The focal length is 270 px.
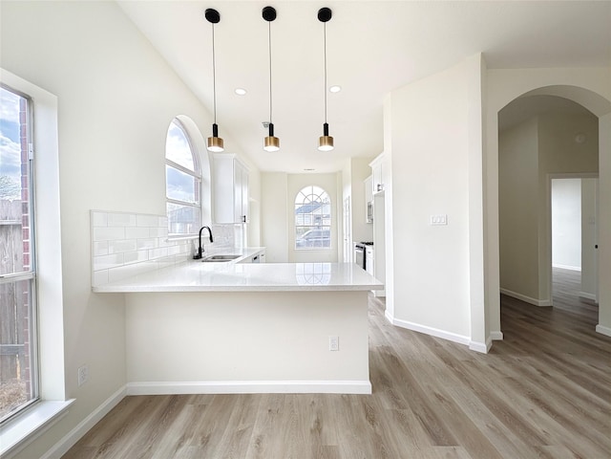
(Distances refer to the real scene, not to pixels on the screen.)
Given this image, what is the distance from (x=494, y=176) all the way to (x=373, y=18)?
1.95 meters

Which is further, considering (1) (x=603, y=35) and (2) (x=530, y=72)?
(2) (x=530, y=72)

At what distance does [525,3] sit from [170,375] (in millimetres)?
3903

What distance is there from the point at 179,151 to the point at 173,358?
2329 millimetres

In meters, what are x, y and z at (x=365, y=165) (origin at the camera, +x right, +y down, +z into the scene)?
(1.39, -1.48, 6.20)

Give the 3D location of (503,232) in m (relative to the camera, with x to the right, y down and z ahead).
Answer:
(3.45, 0.06, 4.64)

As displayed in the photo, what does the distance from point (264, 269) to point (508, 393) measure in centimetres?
205

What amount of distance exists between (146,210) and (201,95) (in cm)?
179

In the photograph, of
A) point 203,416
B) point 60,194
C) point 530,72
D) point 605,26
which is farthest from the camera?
point 530,72

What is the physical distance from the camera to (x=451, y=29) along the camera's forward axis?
2266 mm

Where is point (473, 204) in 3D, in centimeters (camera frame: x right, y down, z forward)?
(169, -26, 269)

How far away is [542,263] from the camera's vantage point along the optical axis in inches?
155

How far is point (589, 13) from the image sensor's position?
2.14m

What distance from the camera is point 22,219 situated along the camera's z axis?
1.38 m

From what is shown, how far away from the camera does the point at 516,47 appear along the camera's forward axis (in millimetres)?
2521

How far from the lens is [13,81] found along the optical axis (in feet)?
4.17

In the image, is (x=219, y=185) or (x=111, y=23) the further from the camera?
(x=219, y=185)

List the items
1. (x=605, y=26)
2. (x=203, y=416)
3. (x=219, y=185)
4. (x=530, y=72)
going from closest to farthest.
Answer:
(x=203, y=416), (x=605, y=26), (x=530, y=72), (x=219, y=185)

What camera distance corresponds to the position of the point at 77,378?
1.58 metres

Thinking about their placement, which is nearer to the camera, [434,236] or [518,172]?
[434,236]

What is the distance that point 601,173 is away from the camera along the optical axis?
9.83 ft

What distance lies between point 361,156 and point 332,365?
199 inches

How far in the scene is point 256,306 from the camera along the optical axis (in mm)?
1985
